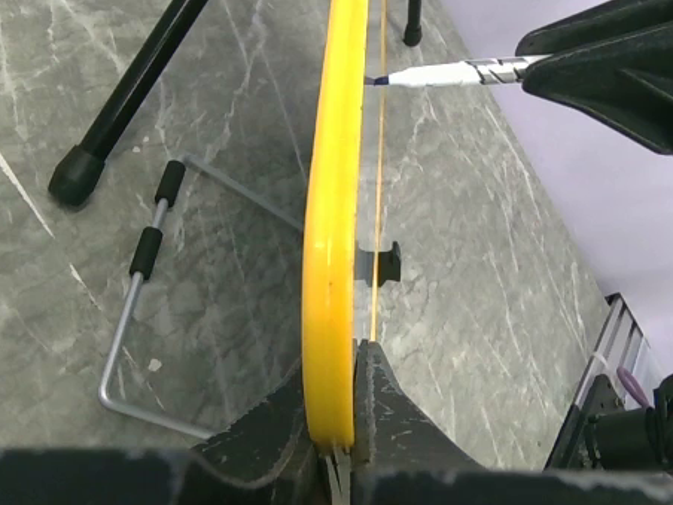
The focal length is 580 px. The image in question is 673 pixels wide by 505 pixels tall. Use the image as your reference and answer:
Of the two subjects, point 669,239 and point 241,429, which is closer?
point 241,429

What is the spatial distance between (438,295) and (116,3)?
0.305m

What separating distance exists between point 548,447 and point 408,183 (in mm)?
268

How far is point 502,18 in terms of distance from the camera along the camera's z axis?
737 millimetres

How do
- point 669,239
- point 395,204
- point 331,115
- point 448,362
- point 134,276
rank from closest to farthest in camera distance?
point 331,115 < point 134,276 < point 448,362 < point 395,204 < point 669,239

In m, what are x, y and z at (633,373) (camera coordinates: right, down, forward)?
(0.377, 0.153, 0.708)

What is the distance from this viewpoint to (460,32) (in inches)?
30.23

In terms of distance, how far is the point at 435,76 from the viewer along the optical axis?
0.235 m

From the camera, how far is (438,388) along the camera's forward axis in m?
0.428

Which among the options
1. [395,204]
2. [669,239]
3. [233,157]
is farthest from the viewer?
[669,239]

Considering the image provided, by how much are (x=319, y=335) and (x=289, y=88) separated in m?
0.395

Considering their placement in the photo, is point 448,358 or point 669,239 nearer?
point 448,358

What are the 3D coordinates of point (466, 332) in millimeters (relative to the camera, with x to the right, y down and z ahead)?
(110, 68, 484)

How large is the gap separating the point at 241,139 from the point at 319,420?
32.7cm

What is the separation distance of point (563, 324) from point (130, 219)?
0.485 metres

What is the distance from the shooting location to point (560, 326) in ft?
2.022

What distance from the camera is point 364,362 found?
122 mm

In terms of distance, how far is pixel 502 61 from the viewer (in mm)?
233

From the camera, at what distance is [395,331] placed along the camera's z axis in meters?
0.419

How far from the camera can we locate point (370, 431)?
86 mm

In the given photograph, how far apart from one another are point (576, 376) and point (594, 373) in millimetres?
45

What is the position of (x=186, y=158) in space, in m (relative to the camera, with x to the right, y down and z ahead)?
(-0.087, -0.054, 0.349)

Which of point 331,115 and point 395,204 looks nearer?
point 331,115
